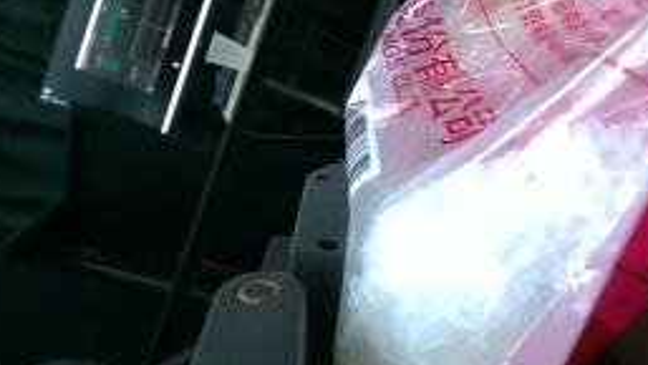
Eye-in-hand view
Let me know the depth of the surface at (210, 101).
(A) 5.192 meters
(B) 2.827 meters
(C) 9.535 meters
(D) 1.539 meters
(D) 1.539 meters
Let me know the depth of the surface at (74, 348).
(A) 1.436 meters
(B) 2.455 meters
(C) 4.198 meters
(A) 1.436 meters
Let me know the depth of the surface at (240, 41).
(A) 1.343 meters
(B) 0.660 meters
(A) 1.343 meters
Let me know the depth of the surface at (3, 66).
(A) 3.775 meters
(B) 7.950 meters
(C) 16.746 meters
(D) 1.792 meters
(D) 1.792 meters
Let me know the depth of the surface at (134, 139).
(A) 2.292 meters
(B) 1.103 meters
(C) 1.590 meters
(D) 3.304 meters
(C) 1.590 meters
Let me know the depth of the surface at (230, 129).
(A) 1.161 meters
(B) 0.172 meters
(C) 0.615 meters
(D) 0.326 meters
(A) 1.161 meters
